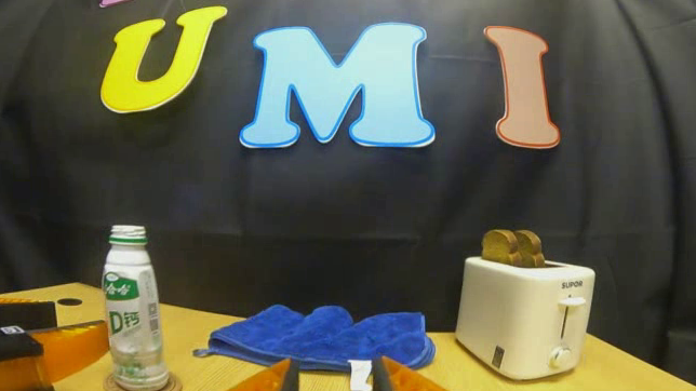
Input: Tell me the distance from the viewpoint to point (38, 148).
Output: Roughly 601 millimeters from the viewpoint.
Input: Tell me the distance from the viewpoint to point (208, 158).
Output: Roughly 619 millimeters from the viewpoint.
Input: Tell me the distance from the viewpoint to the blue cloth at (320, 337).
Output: Roughly 431 millimeters from the viewpoint.
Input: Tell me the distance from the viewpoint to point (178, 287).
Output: Roughly 603 millimeters from the viewpoint.
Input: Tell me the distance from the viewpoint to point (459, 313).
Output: Roughly 508 millimeters from the viewpoint.
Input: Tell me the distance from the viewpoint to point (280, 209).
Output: Roughly 603 millimeters from the viewpoint.
